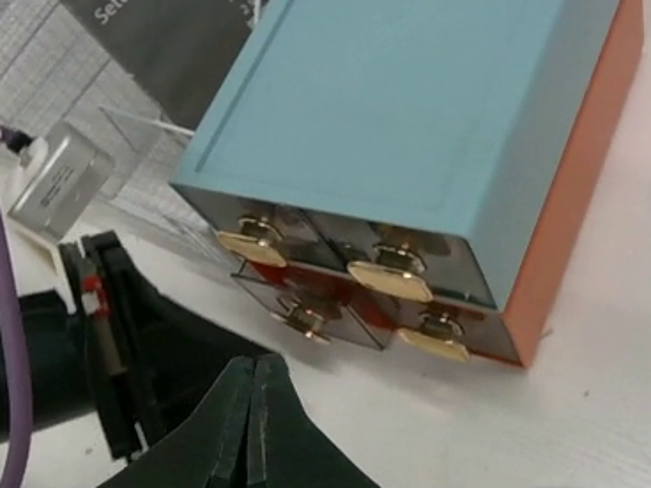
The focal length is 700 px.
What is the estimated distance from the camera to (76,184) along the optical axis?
11.09 inches

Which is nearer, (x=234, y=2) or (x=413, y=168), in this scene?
(x=413, y=168)

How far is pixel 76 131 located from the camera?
0.918ft

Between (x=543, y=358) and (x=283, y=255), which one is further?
(x=543, y=358)

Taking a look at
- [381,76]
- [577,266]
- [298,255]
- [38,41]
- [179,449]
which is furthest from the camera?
[38,41]

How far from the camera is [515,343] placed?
1.144 feet

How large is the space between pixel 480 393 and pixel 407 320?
56 mm

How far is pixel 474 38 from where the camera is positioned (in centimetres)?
32.0

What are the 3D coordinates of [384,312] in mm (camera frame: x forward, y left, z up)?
(390, -32, -38)

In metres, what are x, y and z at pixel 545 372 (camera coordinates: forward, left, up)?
(0.379, -0.118, -0.069)

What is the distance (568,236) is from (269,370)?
298mm

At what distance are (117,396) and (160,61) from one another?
0.255 metres

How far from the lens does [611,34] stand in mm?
383

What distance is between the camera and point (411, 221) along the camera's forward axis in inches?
11.09

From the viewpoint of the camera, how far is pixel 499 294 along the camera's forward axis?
0.312 meters

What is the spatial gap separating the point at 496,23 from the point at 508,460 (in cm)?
21.5

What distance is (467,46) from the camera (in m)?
0.319
